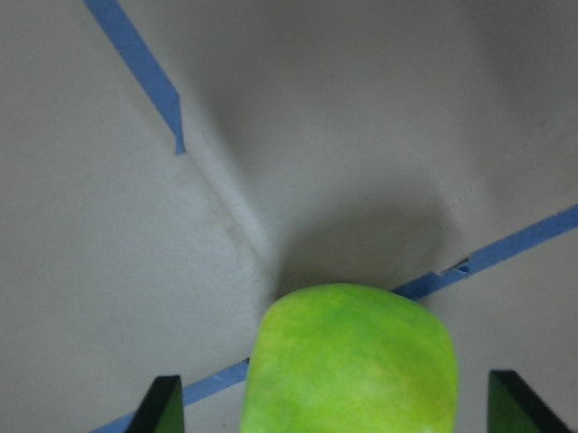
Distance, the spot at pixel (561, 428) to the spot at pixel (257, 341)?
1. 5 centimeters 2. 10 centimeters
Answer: 2
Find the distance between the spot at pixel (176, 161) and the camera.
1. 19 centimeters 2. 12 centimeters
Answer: 1
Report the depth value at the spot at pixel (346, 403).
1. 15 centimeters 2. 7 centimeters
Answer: 1
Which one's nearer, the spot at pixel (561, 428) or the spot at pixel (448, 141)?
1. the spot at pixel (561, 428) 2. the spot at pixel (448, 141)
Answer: 1
